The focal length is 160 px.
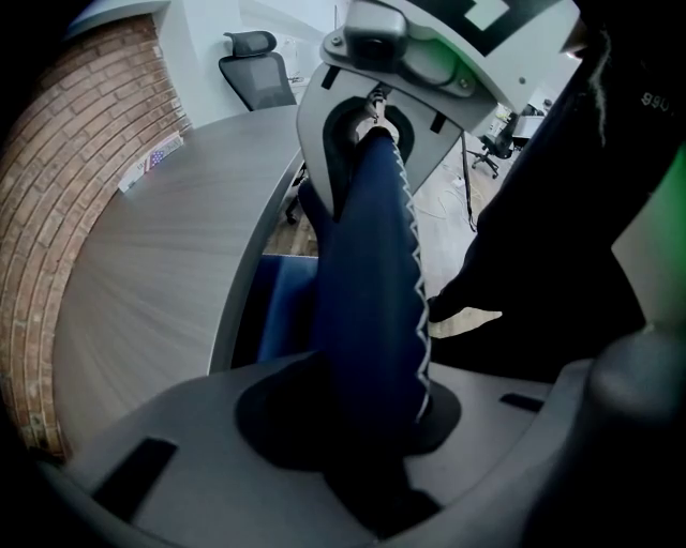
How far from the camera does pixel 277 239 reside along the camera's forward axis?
1.017m

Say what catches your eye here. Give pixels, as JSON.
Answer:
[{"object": "desk", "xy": [161, 278]}, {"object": "chair", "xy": [255, 80]}]

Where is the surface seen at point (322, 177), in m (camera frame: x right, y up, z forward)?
(-0.016, 0.069, 0.105)

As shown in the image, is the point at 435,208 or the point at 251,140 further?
the point at 435,208

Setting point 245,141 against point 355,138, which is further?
point 245,141

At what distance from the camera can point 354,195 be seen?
107 mm

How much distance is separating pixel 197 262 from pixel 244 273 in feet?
0.173

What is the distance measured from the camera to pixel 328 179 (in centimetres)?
10.5

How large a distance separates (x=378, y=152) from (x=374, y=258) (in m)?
0.086

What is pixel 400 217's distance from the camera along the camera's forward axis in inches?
3.34

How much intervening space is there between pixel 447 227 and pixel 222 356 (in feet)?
4.710

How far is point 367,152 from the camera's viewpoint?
0.365 feet

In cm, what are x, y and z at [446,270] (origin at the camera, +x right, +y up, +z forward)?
(68.9, 2.0, 98.5)

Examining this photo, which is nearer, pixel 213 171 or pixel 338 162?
pixel 338 162

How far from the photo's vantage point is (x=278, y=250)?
982 millimetres

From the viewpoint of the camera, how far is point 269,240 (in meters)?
1.013

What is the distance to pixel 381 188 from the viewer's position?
0.326ft

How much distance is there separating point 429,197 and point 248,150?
1.444 m
